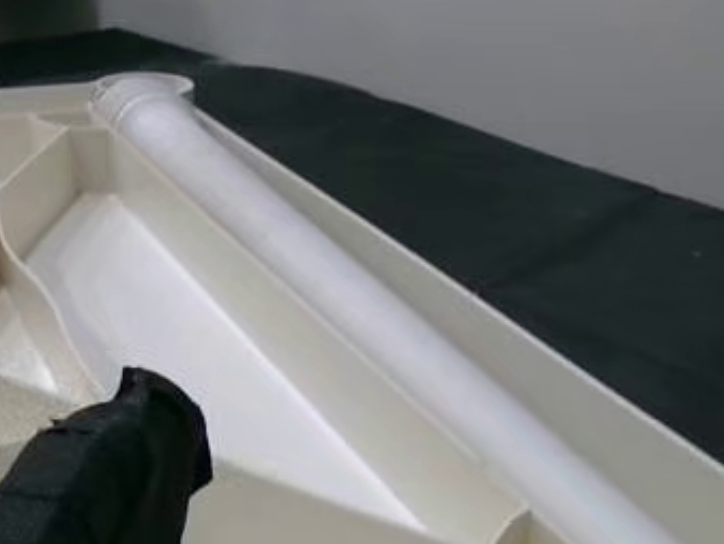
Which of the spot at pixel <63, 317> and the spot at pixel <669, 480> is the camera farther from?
I think the spot at pixel <63, 317>.

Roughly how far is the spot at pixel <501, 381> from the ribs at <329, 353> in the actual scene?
About 0.055 m apart.

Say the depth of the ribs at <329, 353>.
Roughly 0.271 m from the viewpoint.

